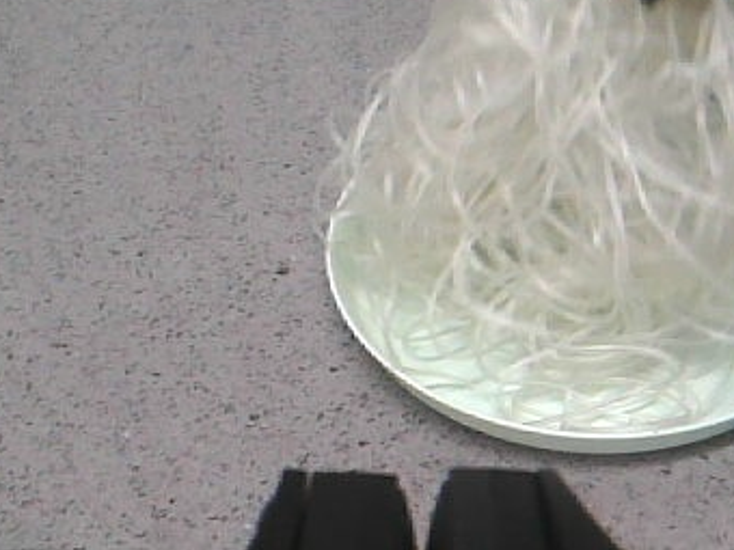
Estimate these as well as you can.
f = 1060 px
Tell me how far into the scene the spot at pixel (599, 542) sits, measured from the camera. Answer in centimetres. 9.8 centimetres
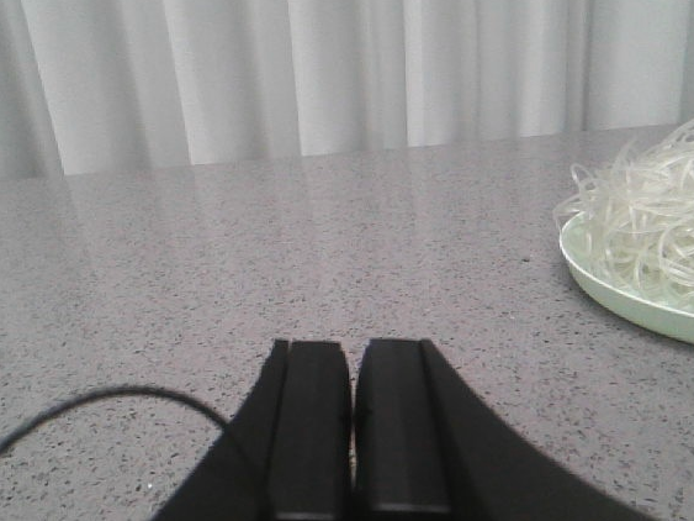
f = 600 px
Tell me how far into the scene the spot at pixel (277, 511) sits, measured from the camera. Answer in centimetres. 7.4 centimetres
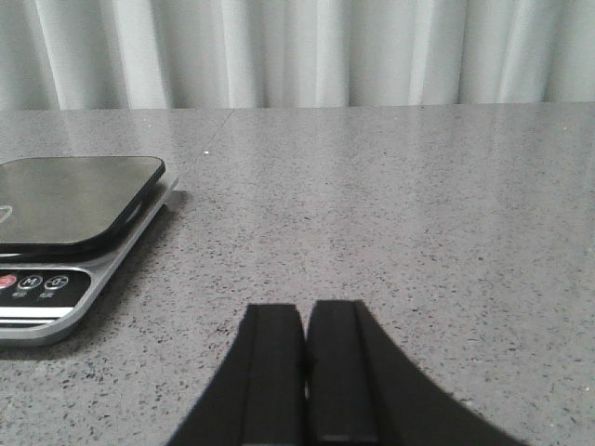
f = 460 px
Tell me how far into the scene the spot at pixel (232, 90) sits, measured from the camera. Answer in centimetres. 68.9 centimetres
